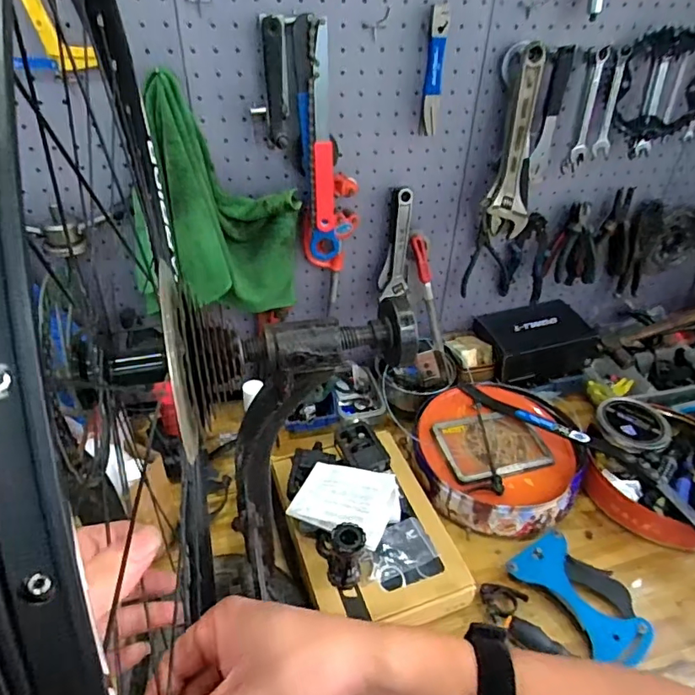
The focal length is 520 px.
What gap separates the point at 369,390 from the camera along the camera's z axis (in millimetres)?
1087

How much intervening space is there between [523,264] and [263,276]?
535mm

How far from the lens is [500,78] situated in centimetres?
81.0

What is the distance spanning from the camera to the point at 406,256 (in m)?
0.945

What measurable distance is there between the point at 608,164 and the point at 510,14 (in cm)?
33.6

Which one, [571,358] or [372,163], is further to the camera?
[571,358]

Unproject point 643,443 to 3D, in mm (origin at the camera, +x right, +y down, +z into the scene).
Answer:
(516, 167, 900)

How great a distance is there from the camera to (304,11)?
2.323 ft

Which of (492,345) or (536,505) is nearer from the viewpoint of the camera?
(536,505)

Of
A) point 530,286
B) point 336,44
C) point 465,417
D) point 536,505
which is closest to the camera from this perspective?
point 336,44

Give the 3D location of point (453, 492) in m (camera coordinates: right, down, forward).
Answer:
(0.172, 0.236, 0.841)

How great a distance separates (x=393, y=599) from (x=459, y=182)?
68.9cm

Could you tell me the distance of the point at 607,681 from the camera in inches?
11.59

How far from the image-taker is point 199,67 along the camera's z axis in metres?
0.722

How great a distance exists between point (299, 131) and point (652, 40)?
22.73 inches

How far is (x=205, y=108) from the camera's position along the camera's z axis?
754 mm

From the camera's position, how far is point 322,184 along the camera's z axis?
31.58 inches

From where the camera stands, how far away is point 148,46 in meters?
0.692

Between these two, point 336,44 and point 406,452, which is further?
point 406,452

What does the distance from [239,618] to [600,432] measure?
0.826 metres

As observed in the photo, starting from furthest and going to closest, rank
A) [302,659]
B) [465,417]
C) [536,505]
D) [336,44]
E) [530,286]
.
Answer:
[530,286]
[465,417]
[536,505]
[336,44]
[302,659]

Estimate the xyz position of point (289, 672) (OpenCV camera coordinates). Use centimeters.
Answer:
(-2.9, 16.6, 26.3)

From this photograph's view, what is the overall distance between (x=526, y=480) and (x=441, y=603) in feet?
0.847
